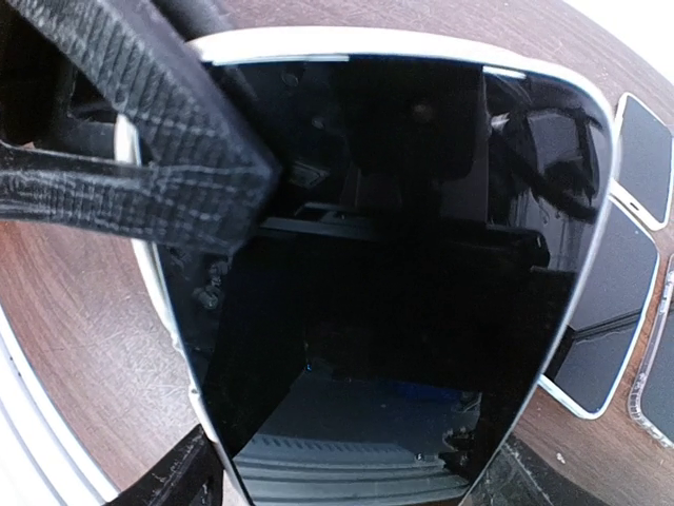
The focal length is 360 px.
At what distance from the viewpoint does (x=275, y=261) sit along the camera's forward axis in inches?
2.55

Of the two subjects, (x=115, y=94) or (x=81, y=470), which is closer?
(x=115, y=94)

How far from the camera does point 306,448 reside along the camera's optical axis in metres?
0.077

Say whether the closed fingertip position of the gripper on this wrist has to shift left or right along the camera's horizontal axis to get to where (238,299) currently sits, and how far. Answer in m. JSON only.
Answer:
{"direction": "left", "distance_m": 0.021}

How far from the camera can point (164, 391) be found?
169 mm

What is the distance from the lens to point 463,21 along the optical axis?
29.8 centimetres

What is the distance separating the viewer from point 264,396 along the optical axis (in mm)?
73

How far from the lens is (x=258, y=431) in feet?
0.248

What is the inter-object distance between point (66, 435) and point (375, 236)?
0.226 meters

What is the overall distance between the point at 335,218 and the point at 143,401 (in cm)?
17.4

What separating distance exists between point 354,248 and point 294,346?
2.3 cm

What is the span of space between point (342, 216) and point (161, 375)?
0.542 ft

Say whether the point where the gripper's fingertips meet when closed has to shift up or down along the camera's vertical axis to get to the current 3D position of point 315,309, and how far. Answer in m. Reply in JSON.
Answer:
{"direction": "up", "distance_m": 0.043}

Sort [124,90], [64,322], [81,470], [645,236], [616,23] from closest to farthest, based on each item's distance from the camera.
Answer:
[124,90] → [81,470] → [64,322] → [645,236] → [616,23]

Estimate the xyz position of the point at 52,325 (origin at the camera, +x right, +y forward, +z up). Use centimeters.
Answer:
(-18.9, 17.5, -4.8)

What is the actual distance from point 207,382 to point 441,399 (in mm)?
51

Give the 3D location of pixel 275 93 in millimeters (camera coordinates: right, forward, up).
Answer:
(-9, 46, 22)

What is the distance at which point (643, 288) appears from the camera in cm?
19.0

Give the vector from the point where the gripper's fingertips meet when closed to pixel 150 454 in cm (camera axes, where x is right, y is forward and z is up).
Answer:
(-10.7, 6.3, -5.8)

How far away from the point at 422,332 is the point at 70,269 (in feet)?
0.760

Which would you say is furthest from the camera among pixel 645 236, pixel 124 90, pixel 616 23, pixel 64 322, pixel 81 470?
pixel 616 23

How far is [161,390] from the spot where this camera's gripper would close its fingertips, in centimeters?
12.9

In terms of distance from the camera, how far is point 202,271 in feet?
0.199

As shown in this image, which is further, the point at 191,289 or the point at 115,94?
the point at 191,289

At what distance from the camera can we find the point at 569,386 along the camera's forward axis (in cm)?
16.8

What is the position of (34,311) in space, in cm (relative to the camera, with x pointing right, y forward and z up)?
(-20.9, 17.7, -4.1)

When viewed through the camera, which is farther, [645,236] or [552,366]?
[645,236]
